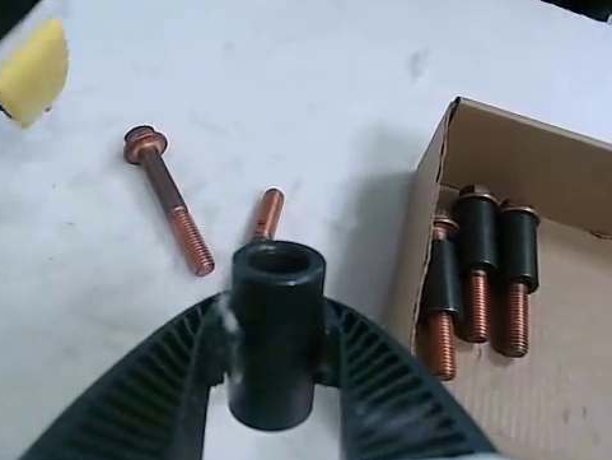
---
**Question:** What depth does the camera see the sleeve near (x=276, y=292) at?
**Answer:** roughly 10.9 cm

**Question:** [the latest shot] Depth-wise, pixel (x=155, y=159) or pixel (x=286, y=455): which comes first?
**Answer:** pixel (x=286, y=455)

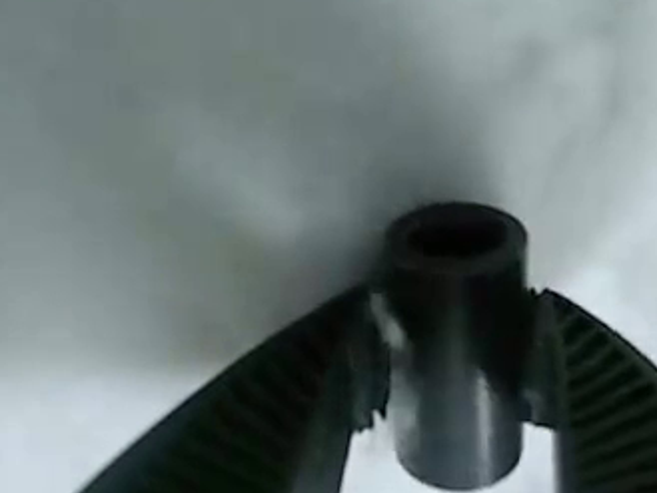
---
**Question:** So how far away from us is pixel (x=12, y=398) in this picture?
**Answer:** roughly 10.7 cm

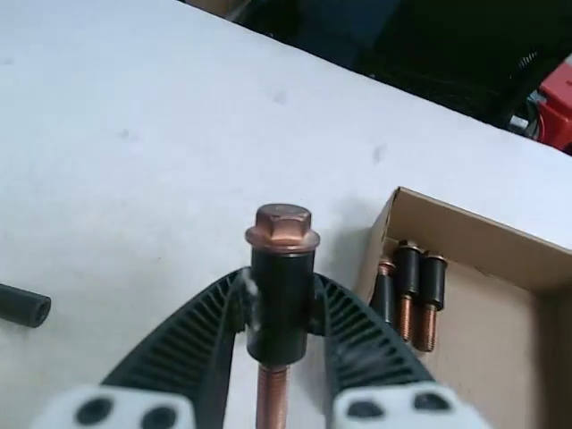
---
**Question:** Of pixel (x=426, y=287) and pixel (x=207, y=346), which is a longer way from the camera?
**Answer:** pixel (x=426, y=287)

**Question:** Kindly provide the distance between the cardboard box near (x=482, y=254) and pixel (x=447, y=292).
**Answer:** roughly 3.9 cm

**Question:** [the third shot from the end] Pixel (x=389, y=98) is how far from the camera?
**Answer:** roughly 31.7 cm

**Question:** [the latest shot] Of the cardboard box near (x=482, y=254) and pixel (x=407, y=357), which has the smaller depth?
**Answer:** pixel (x=407, y=357)

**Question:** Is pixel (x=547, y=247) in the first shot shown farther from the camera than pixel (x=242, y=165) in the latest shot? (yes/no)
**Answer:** no

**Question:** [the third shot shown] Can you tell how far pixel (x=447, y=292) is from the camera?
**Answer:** roughly 29.6 cm

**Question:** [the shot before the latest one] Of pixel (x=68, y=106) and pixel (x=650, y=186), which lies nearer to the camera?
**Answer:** pixel (x=68, y=106)

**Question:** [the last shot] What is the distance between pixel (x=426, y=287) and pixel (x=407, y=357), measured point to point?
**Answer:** roughly 20.0 cm

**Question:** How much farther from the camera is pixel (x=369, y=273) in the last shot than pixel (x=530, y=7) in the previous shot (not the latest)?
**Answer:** 15.8 cm

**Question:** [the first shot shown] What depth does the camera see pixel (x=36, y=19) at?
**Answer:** roughly 14.4 cm

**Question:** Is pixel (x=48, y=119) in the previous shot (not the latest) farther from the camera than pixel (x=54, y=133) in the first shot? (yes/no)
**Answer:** no

